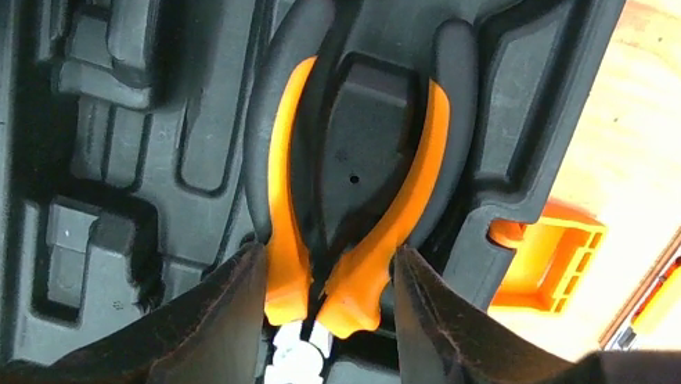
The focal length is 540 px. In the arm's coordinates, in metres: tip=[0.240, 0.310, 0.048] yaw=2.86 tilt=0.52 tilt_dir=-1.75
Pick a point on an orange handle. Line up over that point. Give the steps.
Orange handle: at (359, 279)
Where the gripper would land: (333, 242)
Gap right in the image: about 0.007 m
Gap up in the image: about -0.007 m
Image right, in the arm's axes = (cos(yaw), sin(yaw)) = (cos(2.86), sin(2.86)) = (-0.961, 0.278)
Image up, in the arm's axes = (-sin(yaw), cos(yaw)) = (-0.278, -0.961)
Move = gap right * image right + gap up * image up = 0.007 * (-0.961, 0.278) + (-0.007) * (-0.278, -0.961) = (-0.005, 0.009) m
New position = tip + move = (0.240, 0.310) + (-0.005, 0.009) = (0.235, 0.319) m
Distance to move = sqrt((-0.005)^2 + 0.009^2) = 0.010 m
Lined up to begin with (within 0.02 m)? 0.010 < 0.02, so yes
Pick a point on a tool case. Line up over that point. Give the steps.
Tool case: at (82, 198)
Where the gripper would land: (333, 242)
Gap right in the image: about -0.078 m
Gap up in the image: about 0.011 m
Image right, in the arm's axes = (cos(yaw), sin(yaw)) = (cos(2.86), sin(2.86)) = (-0.961, 0.278)
Image up, in the arm's axes = (-sin(yaw), cos(yaw)) = (-0.278, -0.961)
Move = gap right * image right + gap up * image up = -0.078 * (-0.961, 0.278) + 0.011 * (-0.278, -0.961) = (0.072, -0.032) m
New position = tip + move = (0.240, 0.310) + (0.072, -0.032) = (0.312, 0.278) m
Distance to move = sqrt(0.072^2 + (-0.032)^2) = 0.079 m
Lined up to begin with (within 0.02 m)? 0.079 >= 0.02, so no
